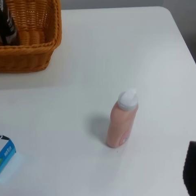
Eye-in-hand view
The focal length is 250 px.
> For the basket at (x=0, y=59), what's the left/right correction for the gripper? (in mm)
145 left
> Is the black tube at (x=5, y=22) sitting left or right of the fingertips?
left
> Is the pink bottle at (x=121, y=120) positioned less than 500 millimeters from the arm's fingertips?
Yep
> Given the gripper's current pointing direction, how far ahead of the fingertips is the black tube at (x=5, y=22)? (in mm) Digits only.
403
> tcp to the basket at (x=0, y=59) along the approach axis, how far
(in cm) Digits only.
36.5
